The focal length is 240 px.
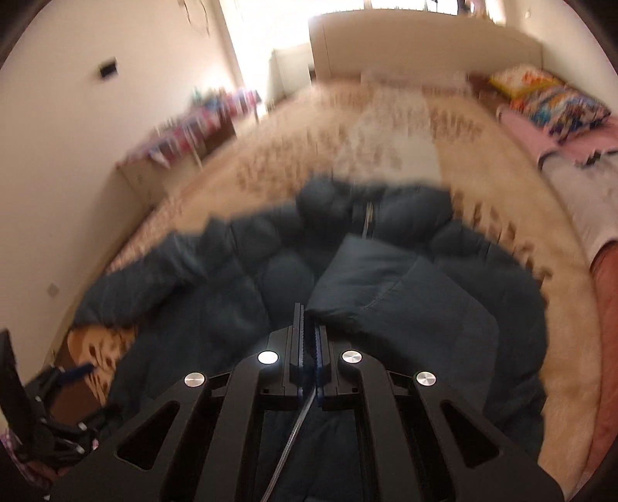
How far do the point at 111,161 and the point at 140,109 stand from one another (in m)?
0.482

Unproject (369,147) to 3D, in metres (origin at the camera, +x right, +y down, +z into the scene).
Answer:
(0.153, -0.263, 0.534)

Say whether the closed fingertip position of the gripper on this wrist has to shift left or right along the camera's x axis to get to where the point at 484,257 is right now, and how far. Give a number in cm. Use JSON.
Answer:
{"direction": "right", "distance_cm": 22.1}

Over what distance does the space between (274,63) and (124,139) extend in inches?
98.59

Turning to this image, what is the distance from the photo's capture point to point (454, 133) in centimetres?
53.5

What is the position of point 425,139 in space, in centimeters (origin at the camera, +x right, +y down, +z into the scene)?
(31.5, -30.5, 52.6)

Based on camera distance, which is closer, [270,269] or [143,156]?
[270,269]

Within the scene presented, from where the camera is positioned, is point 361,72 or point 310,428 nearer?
point 310,428

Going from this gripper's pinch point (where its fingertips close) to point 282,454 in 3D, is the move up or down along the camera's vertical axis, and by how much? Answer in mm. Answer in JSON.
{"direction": "down", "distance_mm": 134}

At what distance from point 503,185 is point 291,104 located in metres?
1.018

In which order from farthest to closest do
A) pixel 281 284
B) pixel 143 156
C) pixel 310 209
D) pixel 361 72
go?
pixel 361 72 → pixel 143 156 → pixel 310 209 → pixel 281 284

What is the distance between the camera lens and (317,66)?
137.8cm

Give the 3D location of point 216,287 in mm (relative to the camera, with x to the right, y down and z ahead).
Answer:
(-117, 42, 292)

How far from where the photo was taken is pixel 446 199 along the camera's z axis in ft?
0.985

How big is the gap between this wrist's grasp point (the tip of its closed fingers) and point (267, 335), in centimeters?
13.0

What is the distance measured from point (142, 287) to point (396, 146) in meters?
0.615

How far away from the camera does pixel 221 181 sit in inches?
22.60

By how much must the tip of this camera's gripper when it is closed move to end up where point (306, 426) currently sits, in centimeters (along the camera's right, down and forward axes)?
(-0.1, 11.6, 4.2)

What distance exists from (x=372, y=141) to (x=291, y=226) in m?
0.384

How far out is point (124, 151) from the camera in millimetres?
1264

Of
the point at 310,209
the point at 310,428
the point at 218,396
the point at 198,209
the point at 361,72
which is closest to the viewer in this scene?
the point at 218,396

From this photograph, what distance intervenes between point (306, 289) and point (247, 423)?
0.227 m

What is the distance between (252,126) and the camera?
878 millimetres

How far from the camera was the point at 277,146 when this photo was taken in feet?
2.125

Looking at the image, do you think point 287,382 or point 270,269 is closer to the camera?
point 287,382

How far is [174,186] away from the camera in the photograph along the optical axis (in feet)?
4.493

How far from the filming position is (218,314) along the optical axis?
263mm
